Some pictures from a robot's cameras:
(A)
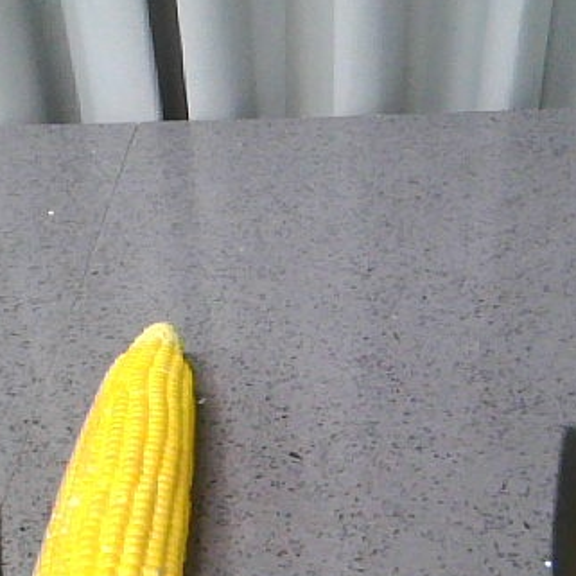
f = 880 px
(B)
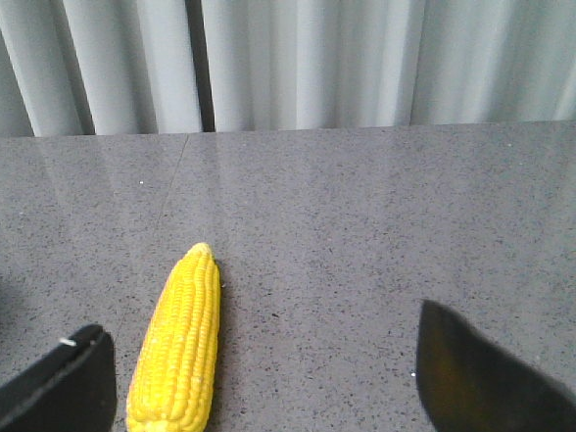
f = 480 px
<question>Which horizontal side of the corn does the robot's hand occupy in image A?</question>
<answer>right</answer>
